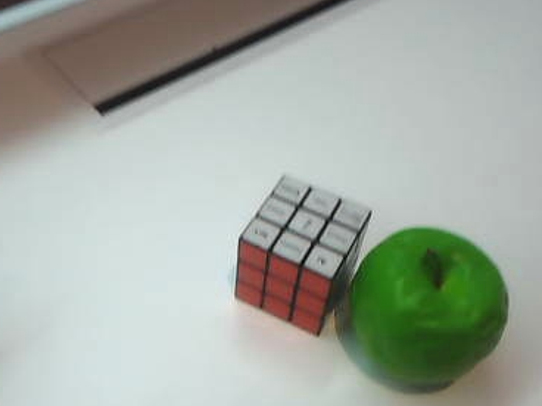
Please tell me the depth of the spot at (x=494, y=137) as seen from the camera.
A: 203.8 cm
B: 52.2 cm
C: 129.4 cm
D: 82.2 cm
B
Is the spot at (x=458, y=97) nearer to the point the photo was taken from than the spot at (x=0, y=293)?
A: No
B: Yes
A
Work out whether the spot at (x=386, y=44) or the spot at (x=416, y=159) is the more distant one.
A: the spot at (x=416, y=159)
B: the spot at (x=386, y=44)
B
Which one's further back, the spot at (x=340, y=87) or the spot at (x=130, y=347)?
A: the spot at (x=130, y=347)
B: the spot at (x=340, y=87)
B
